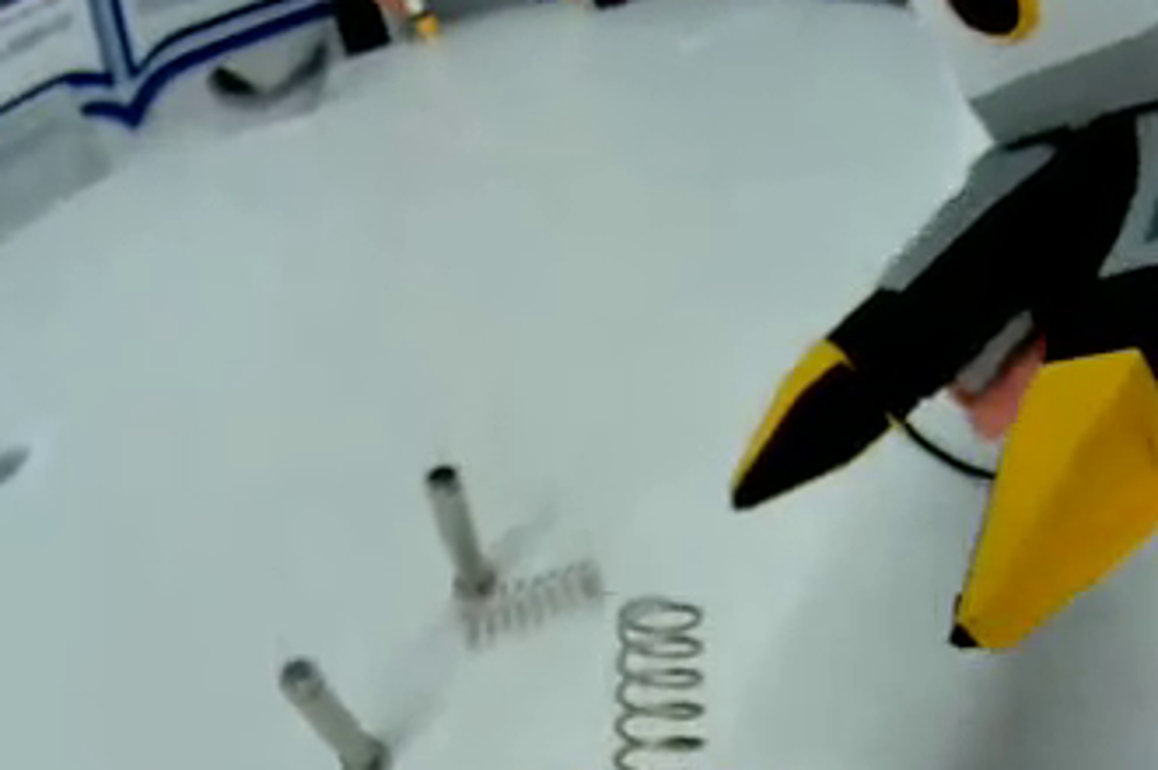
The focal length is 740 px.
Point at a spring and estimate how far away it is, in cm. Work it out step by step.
Position in the image: (568, 589)
Edges: (462, 625), (600, 575)
Size in the image = sqrt((600 - 462)^2 + (625 - 575)^2) = 147 px
True size ≈ 5.4 cm
Distance from the camera = focal length * true size / size in the image = 740 * 5.4 / 147 = 27.2 cm
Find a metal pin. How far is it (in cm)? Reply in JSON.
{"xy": [358, 747], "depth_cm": 20.2}
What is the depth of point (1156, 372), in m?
0.098
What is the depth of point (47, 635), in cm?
24.8
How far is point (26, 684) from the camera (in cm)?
22.8
